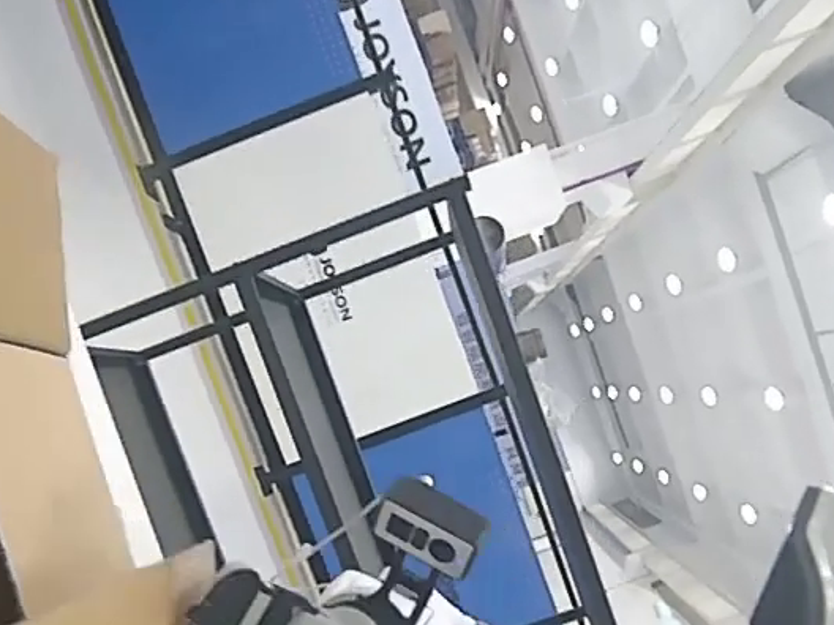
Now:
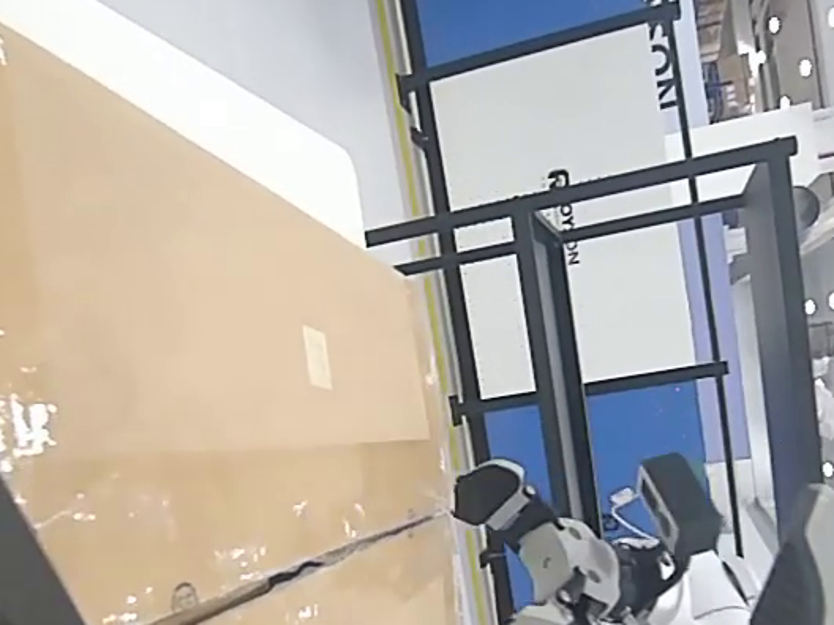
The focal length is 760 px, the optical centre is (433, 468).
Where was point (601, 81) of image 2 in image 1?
[339, 148]
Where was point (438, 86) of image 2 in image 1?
[181, 171]
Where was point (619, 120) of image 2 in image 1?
[362, 182]
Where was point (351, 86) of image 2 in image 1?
[92, 182]
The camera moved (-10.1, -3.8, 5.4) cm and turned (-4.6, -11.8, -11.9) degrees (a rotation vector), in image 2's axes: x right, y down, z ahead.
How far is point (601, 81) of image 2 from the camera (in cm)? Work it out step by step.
In image 1: (339, 148)
Lens distortion: small
Without the rotation = (339, 148) rotated by (4.6, 11.8, 11.9) degrees = (572, 75)
Shift in x = 572 − 601 = -29 px
Pixels from centre = 572 − 433 = 139 px
Depth = (focal length × move right − pixels from centre × move ahead) / shift = (760 × (-10.1) − 139 × 5.4) / (-29) = (-7676 − 750.6) / (-29) = -8426.6 / (-29) = 290.6 cm
